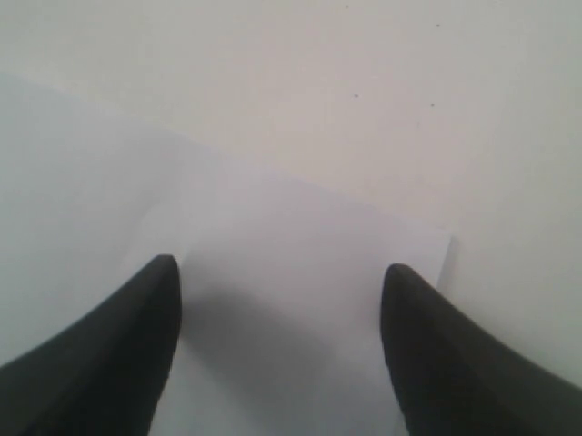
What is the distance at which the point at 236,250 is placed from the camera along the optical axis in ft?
0.431

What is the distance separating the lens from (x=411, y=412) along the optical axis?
10.0 cm

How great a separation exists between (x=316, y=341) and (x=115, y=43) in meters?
0.109

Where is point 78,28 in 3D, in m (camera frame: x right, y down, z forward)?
(-0.065, -0.053, 0.139)

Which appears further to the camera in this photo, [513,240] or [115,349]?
[513,240]

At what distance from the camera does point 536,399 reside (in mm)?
66

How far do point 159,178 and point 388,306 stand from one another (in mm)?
75

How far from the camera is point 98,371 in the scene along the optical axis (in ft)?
0.233

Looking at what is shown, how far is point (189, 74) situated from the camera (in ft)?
0.454

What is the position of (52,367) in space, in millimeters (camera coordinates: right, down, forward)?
(-37, 26, 70)

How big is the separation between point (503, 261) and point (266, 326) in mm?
72

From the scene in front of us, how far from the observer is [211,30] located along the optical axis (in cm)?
14.1

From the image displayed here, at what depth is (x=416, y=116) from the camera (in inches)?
5.44

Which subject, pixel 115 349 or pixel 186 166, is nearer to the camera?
pixel 115 349

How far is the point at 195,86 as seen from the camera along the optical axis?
138 millimetres

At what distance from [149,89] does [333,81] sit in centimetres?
5.6

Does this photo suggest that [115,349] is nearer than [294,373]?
Yes

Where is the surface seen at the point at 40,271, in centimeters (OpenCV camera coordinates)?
(-7.2, 2.1, 13.0)

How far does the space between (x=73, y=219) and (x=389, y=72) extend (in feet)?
0.345

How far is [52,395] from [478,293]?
11.2 cm

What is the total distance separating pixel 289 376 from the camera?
12.8cm
